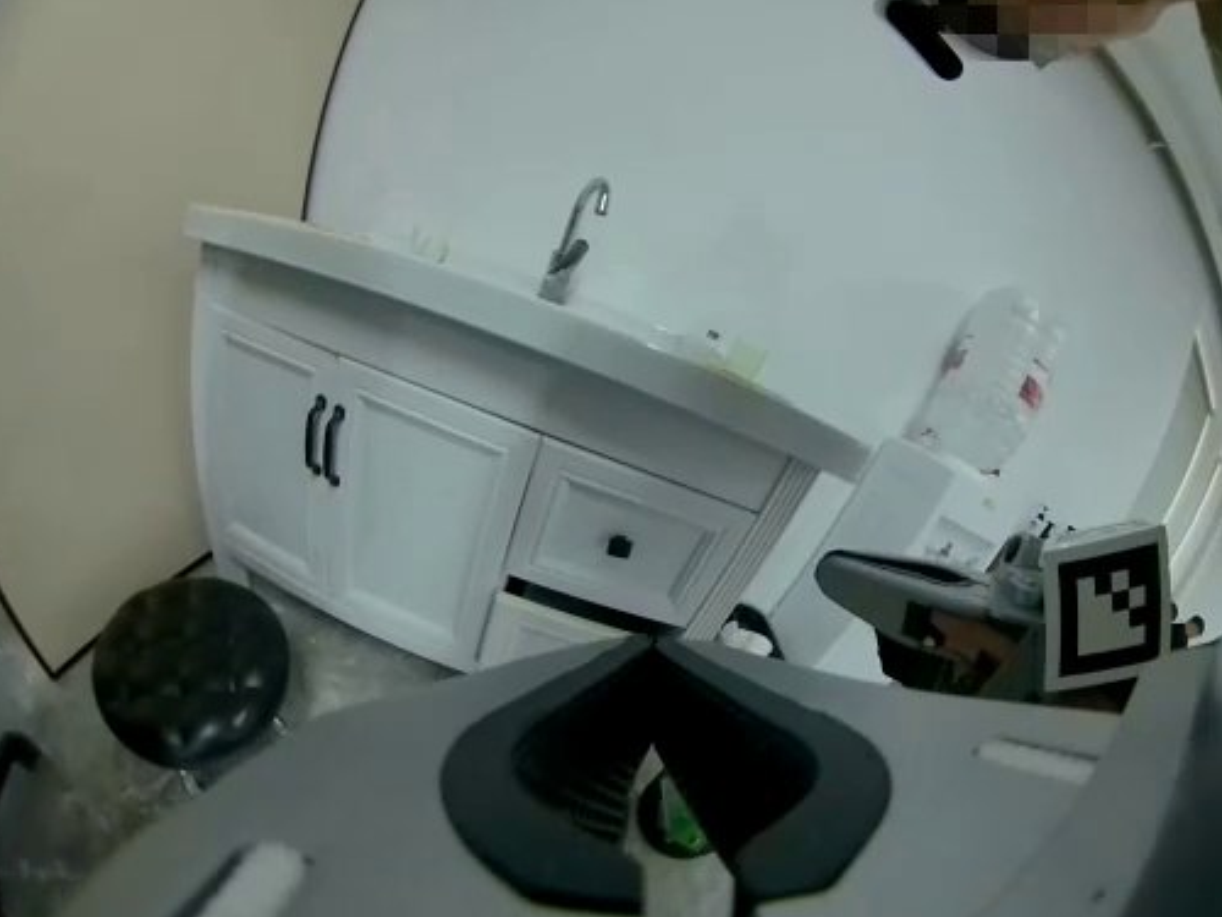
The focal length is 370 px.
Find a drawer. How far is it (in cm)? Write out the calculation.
Position in the image: (607, 534)
Edge pixels: (524, 505), (722, 571)
Span in the image = sqrt((722 - 524)^2 + (571 - 505)^2) = 209 px
Physical span: about 28.0 cm
Depth = focal length * physical span / span in the image = 370 * 28.0 / 209 = 49.6 cm
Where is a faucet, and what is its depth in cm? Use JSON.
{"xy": [563, 265], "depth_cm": 64.5}
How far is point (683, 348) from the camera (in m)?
0.765
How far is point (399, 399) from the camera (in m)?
0.393
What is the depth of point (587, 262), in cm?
74.8
